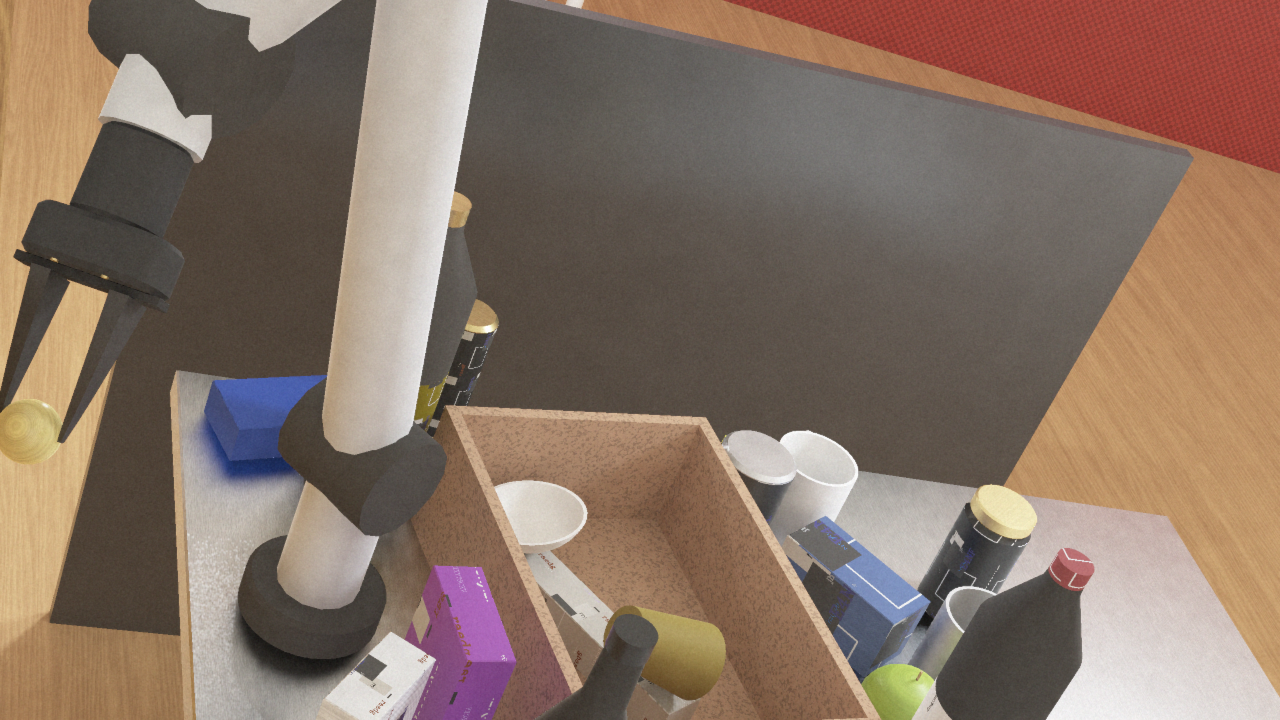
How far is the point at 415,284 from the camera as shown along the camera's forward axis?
1.360 m

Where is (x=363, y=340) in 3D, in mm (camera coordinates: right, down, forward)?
(-195, -14, 1392)

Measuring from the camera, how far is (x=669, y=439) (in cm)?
179.9

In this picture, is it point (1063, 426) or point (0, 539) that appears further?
point (1063, 426)

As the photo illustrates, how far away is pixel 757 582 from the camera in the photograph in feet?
5.582

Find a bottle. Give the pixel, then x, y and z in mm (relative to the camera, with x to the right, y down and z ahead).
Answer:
(1016,650), at (283, 218, 1481)

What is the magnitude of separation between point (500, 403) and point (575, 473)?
1.674 feet

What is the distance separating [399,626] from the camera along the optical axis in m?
1.627

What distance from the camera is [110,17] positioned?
1214 mm

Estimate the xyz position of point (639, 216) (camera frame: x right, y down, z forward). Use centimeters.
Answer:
(-0.1, -15.7, 216.0)

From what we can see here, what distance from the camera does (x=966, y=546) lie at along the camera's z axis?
184.4 centimetres

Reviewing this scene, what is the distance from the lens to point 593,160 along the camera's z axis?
6.899ft

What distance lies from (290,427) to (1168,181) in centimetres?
121.1

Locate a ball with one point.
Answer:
[29, 431]

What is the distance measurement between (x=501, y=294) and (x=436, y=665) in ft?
2.730

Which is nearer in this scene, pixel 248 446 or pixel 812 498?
pixel 248 446

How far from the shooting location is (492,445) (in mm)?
1723

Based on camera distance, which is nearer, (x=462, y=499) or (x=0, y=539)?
(x=462, y=499)

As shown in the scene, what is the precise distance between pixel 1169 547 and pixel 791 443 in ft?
1.678
